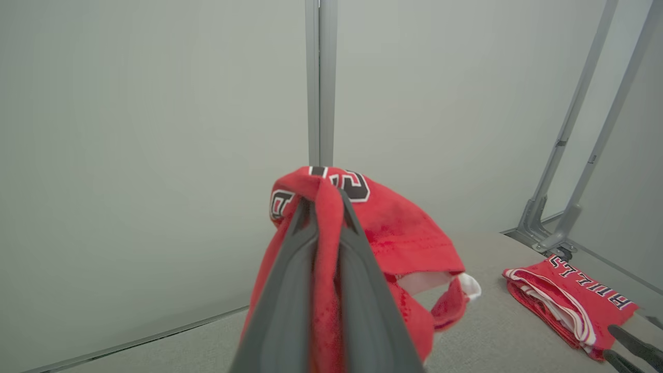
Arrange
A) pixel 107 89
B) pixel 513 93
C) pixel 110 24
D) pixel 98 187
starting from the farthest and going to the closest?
pixel 513 93 → pixel 98 187 → pixel 107 89 → pixel 110 24

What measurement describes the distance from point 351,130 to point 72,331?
2.834 ft

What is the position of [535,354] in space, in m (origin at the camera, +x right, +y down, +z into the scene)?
(0.319, 0.272, 0.375)

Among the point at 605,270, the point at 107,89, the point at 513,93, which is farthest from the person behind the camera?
the point at 605,270

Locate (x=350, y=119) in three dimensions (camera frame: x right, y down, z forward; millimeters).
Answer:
(50, -155, 656)

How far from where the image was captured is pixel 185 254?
62.5 centimetres

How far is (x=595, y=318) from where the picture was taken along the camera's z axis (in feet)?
1.336

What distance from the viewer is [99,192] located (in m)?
0.497

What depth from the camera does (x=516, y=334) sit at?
0.406 meters

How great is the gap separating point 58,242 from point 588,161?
5.715 ft

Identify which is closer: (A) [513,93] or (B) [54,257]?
(B) [54,257]

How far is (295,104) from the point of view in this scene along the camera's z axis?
586 mm

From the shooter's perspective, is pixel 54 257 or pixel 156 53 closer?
pixel 156 53

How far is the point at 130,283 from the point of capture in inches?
23.58

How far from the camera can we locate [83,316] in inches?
22.93

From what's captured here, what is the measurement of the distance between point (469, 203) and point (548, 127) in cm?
45.7

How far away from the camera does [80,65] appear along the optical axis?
408 millimetres

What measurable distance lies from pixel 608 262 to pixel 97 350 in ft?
5.917

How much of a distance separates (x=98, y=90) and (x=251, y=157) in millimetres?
299

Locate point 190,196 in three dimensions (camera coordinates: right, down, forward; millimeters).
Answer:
(-319, 38, 574)

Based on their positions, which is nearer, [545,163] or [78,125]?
[78,125]

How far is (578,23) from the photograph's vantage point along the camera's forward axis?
2.763 ft

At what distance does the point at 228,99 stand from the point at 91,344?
0.732 metres
